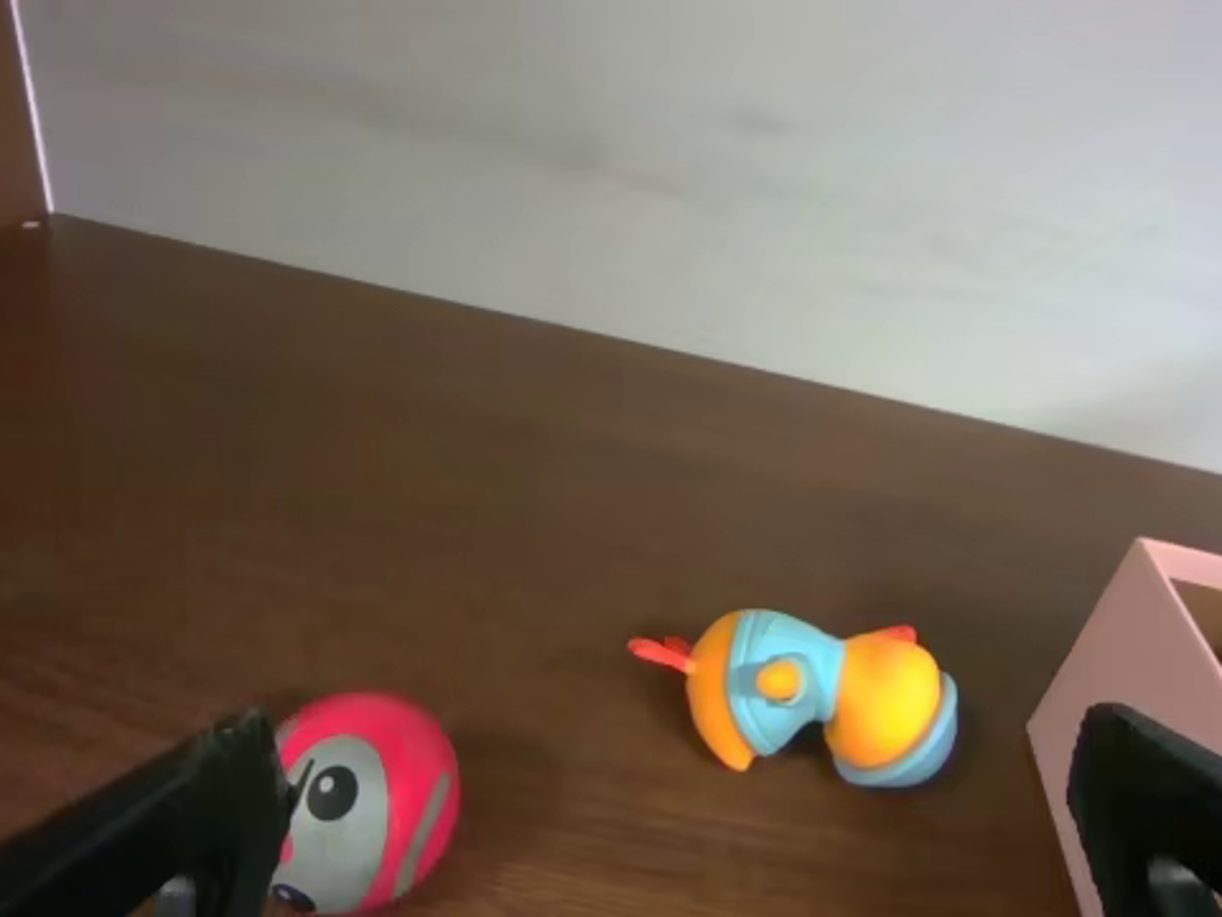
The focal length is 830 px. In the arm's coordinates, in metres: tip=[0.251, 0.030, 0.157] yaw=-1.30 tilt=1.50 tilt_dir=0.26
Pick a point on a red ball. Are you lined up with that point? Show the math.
Red ball: at (367, 796)
Spot straight below the gripper: below the image
Error right in the image ≈ -0.060 m
Error up in the image ≈ 0.073 m
Image right, in the arm's axes = (cos(yaw), sin(yaw)) = (cos(-1.30), sin(-1.30)) = (0.267, -0.964)
Image up, in the arm's axes = (-sin(yaw), cos(yaw)) = (0.964, 0.267)
Move = error right · image right + error up · image up = -0.060 · (0.267, -0.964) + 0.073 · (0.964, 0.267) = (0.054, 0.077) m
Target = tip + move = (0.251, 0.030) + (0.054, 0.077) = (0.305, 0.107) m
Distance to move = √(0.054² + 0.077²) = 0.094 m
Lined up (within 0.02 m)? 0.094 ≥ 0.02, so no
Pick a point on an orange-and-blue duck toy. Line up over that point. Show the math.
Orange-and-blue duck toy: at (800, 694)
Spot straight below the gripper: below the image
Error right in the image ≈ 0.064 m
Error up in the image ≈ 0.139 m
Image right, in the arm's axes = (cos(yaw), sin(yaw)) = (cos(-1.30), sin(-1.30)) = (0.267, -0.964)
Image up, in the arm's axes = (-sin(yaw), cos(yaw)) = (0.964, 0.267)
Move = error right · image right + error up · image up = 0.064 · (0.267, -0.964) + 0.139 · (0.964, 0.267) = (0.151, -0.025) m
Target = tip + move = (0.251, 0.030) + (0.151, -0.025) = (0.402, 0.005) m
Distance to move = √(0.151² + (-0.025)²) = 0.153 m
Lined up before moving (within 0.02 m)? 0.153 ≥ 0.02, so no
